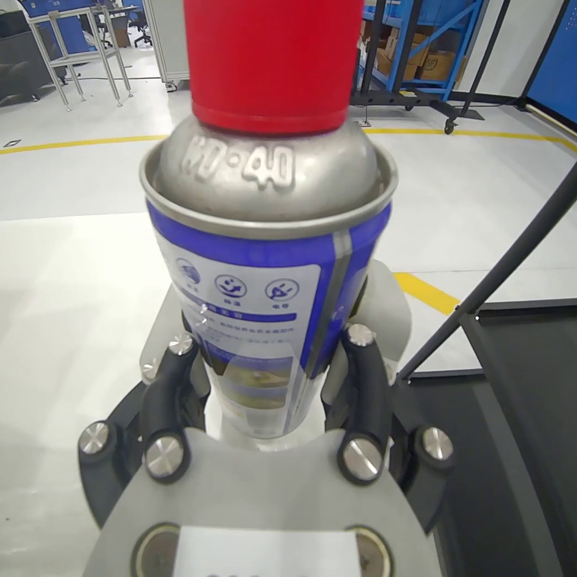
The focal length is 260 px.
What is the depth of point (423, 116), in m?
2.283
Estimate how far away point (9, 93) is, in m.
2.857
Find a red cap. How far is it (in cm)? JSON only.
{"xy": [269, 66], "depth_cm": 4.4}
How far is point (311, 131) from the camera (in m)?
0.053
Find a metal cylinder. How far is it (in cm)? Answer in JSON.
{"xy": [269, 229], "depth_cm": 5.1}
